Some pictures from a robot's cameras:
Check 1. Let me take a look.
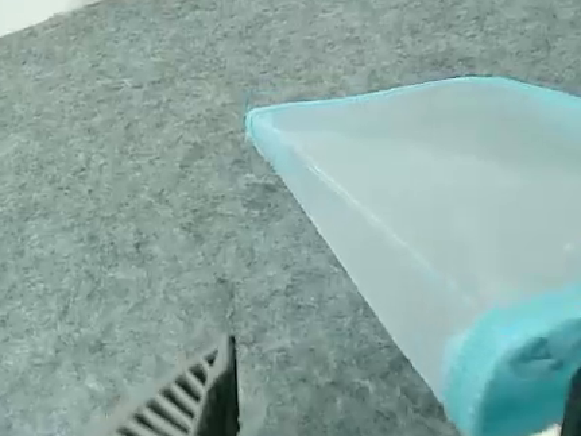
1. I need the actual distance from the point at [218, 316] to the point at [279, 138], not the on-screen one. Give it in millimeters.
From the point at [218, 316] to the point at [279, 138] it is 98 mm.
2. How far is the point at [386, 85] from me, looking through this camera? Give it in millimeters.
Relative to the camera, the point at [386, 85] sits at a depth of 338 mm.
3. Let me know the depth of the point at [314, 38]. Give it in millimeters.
The z-distance from the camera to the point at [314, 38] is 374 mm.
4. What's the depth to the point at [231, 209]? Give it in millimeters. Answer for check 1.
The image puts the point at [231, 209] at a depth of 300 mm.
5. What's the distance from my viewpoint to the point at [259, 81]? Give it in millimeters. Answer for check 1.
The point at [259, 81] has a depth from the camera of 358 mm.
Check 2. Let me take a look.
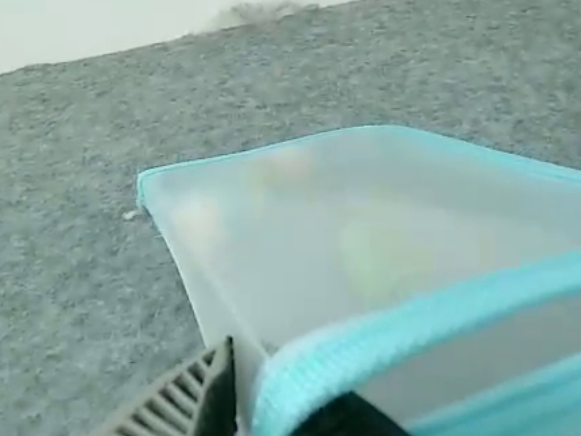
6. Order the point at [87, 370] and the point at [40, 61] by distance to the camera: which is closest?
Of the two, the point at [87, 370] and the point at [40, 61], the one nearest the camera is the point at [87, 370].
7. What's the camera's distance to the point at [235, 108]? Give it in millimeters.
The point at [235, 108] appears at a camera distance of 357 mm.
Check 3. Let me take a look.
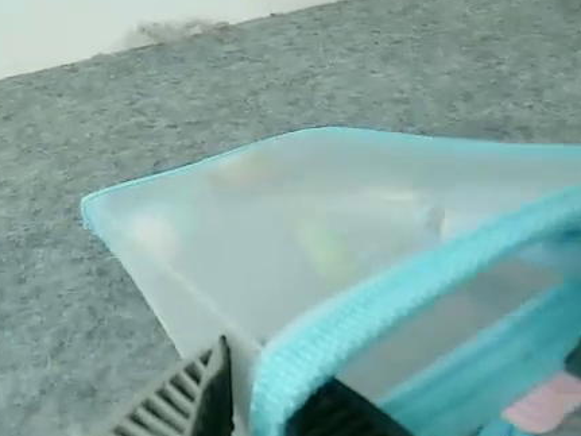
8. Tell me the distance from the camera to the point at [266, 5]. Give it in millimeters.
The range from the camera to the point at [266, 5] is 436 mm.
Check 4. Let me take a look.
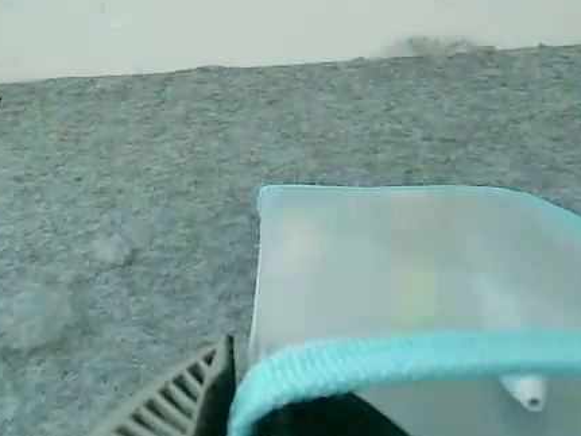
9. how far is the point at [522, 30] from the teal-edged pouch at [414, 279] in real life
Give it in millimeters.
Taking depth into account, the teal-edged pouch at [414, 279] and the point at [522, 30] are 253 mm apart.
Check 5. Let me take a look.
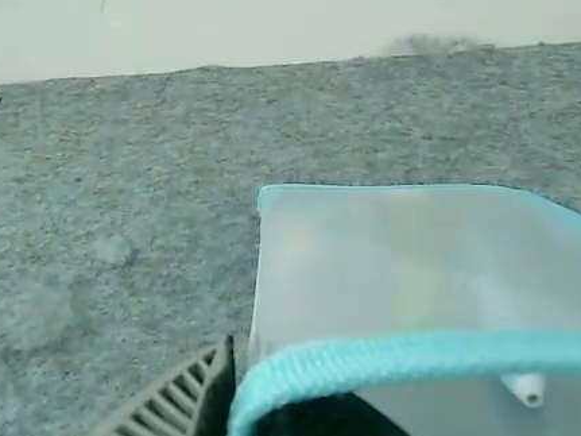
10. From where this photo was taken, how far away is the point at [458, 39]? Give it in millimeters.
The range from the camera to the point at [458, 39] is 424 mm.
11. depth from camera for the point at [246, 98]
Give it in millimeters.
The camera depth at the point at [246, 98] is 414 mm.
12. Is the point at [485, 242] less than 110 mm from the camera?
Nope
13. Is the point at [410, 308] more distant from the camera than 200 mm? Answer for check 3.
Nope
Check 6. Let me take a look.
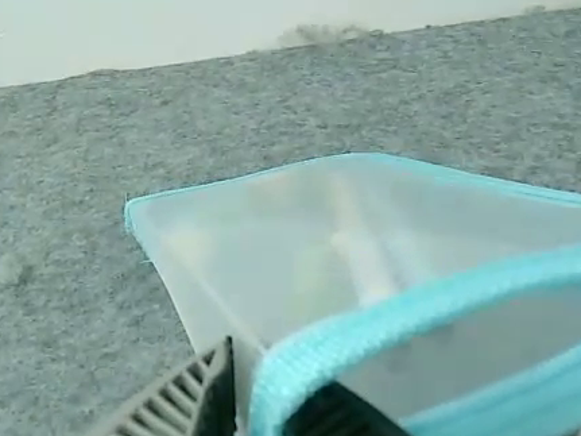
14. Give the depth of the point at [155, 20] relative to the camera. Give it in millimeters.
The point at [155, 20] has a depth from the camera of 419 mm.
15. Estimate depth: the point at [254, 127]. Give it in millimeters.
From the viewpoint of this photo, the point at [254, 127] is 366 mm away.
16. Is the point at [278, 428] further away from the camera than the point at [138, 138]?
Nope
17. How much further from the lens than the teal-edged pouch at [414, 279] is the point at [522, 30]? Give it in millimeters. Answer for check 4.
The additional distance from the camera to the point at [522, 30], beyond the teal-edged pouch at [414, 279], is 173 mm.
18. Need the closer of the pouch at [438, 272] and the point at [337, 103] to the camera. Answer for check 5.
Between the pouch at [438, 272] and the point at [337, 103], the one that comes first in depth is the pouch at [438, 272].
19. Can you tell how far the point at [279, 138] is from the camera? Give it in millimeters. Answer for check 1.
The z-distance from the camera to the point at [279, 138] is 309 mm.
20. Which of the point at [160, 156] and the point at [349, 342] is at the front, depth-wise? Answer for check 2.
Checking the point at [160, 156] against the point at [349, 342], the one with less depth is the point at [349, 342].
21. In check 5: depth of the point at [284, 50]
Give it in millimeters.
In camera coordinates, the point at [284, 50] has a depth of 437 mm.
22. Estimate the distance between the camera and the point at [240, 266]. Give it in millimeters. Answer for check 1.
From where the picture was taken, the point at [240, 266] is about 277 mm away.
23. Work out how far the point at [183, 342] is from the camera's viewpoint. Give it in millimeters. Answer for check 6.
The range from the camera to the point at [183, 342] is 248 mm.
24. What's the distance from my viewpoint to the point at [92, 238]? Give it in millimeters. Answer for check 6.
The camera is separated from the point at [92, 238] by 306 mm.
